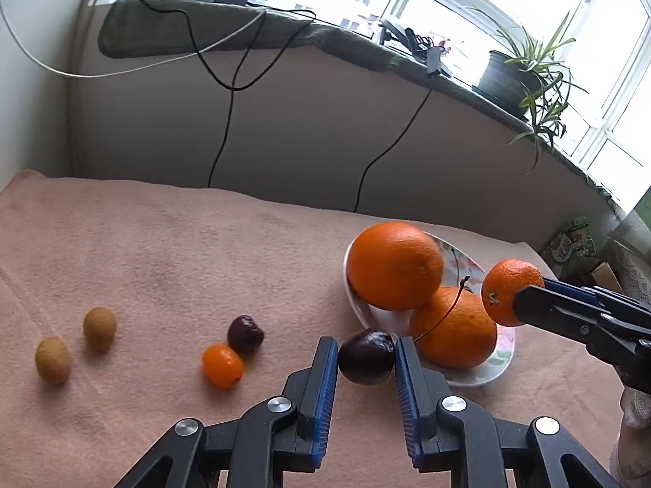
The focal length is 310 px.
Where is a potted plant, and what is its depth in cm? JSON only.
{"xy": [529, 81], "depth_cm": 44.0}
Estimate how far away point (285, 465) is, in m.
0.07
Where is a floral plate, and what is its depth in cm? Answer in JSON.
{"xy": [460, 265], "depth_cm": 33.0}
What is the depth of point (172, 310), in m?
0.19
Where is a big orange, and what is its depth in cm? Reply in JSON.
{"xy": [396, 269], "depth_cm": 19.4}
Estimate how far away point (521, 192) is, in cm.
64.9
